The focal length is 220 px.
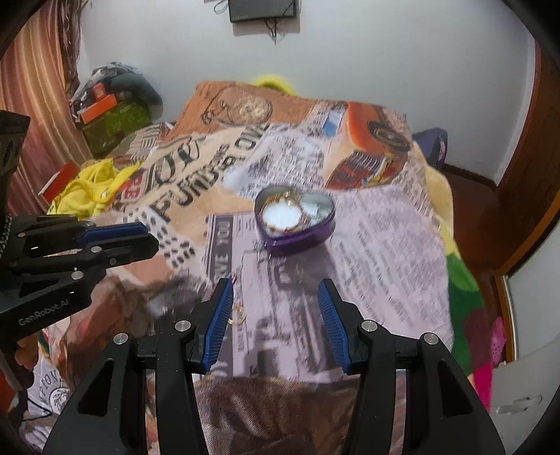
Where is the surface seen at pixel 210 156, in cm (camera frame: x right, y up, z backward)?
(-12.0, 14.4, -38.6)

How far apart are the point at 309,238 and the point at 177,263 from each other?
0.148 meters

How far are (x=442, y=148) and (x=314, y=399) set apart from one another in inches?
57.25

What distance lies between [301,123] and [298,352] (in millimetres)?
589

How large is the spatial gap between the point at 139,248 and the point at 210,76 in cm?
154.1

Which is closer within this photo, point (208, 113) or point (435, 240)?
point (435, 240)

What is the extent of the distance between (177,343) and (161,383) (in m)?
0.021

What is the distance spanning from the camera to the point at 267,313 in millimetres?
191

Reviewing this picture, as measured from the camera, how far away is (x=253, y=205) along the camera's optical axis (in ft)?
1.027

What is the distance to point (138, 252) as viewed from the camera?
12.5 centimetres

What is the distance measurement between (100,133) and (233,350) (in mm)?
1746

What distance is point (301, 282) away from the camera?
0.701 feet

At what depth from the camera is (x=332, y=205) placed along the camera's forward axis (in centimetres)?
25.4

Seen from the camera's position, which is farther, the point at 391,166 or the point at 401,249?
the point at 391,166

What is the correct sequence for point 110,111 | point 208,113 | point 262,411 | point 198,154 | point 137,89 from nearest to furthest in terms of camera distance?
point 262,411, point 198,154, point 208,113, point 110,111, point 137,89

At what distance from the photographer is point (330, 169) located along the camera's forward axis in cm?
33.6

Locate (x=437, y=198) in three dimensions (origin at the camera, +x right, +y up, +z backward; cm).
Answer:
(36.8, 7.5, -37.9)

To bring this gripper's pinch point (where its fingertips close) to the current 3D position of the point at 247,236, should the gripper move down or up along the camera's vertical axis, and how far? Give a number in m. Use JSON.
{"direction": "up", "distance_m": 0.031}

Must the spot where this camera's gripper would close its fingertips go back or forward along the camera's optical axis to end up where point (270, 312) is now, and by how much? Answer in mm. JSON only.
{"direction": "forward", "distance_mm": 62}

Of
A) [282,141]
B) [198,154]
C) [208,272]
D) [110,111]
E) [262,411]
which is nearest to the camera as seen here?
[262,411]

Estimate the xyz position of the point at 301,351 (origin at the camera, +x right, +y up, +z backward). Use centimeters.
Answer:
(2.3, -10.0, -15.9)

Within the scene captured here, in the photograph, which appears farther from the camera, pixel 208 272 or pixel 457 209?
pixel 457 209

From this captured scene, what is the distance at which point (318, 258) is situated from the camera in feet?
0.779

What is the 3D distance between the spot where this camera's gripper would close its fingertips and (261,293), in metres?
0.083

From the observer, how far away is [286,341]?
168 mm

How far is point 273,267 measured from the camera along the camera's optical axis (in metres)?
0.232

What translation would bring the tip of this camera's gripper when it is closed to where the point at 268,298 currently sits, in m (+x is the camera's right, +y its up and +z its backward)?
(-0.005, -0.028, -0.074)
